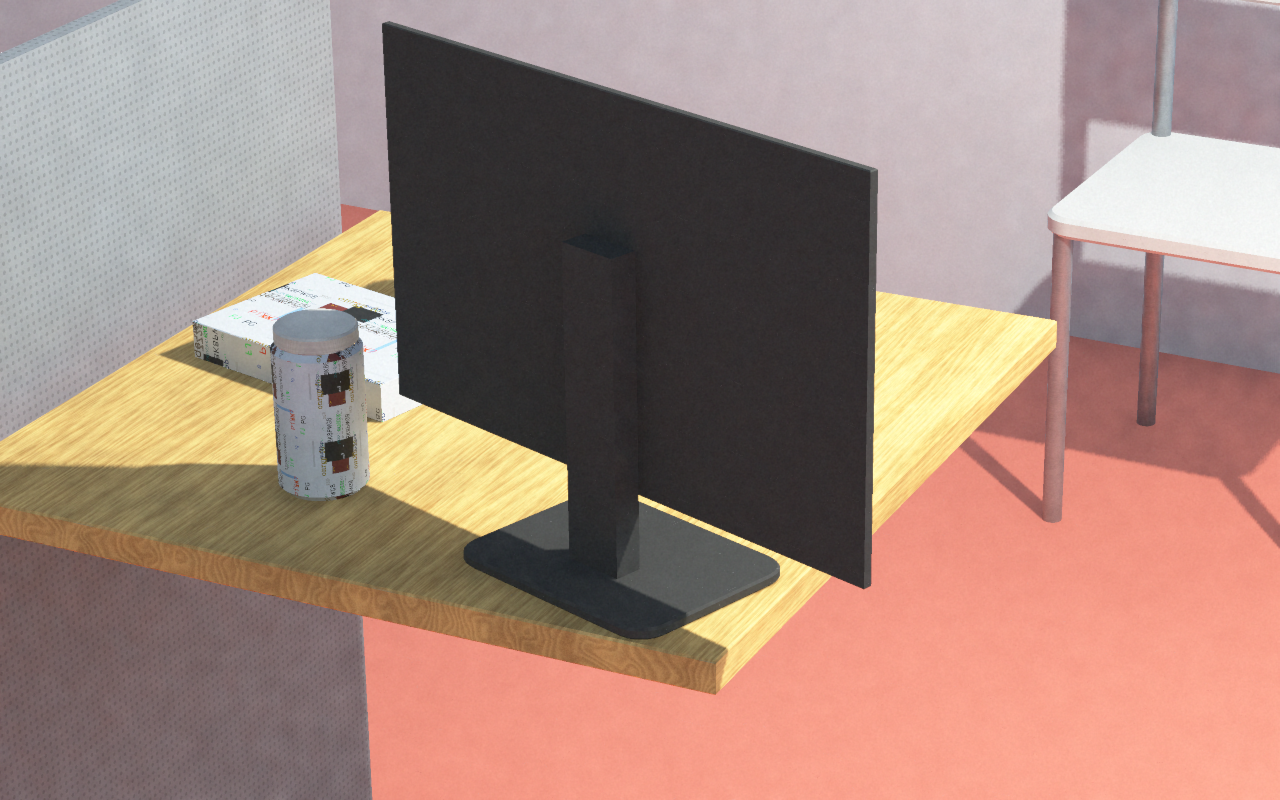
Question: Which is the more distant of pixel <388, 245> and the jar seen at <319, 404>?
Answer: pixel <388, 245>

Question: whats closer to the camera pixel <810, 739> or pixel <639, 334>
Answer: pixel <639, 334>

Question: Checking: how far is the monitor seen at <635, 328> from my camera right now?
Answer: 2.47 meters

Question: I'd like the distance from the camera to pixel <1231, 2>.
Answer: 4.86 meters

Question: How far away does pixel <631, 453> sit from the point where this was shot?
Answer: 2.51 meters

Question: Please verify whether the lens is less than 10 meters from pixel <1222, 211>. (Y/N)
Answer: Y

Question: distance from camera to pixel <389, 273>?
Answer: 3.19 meters

